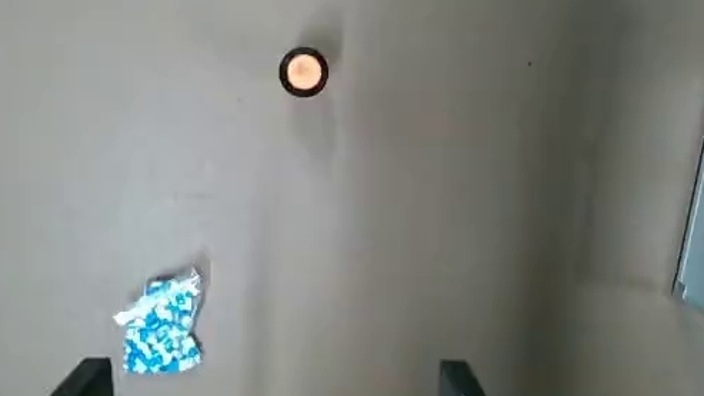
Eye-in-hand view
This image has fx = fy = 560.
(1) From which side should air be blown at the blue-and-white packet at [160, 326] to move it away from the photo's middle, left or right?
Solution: Right
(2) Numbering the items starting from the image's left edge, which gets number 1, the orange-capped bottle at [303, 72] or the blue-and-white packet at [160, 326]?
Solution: The blue-and-white packet
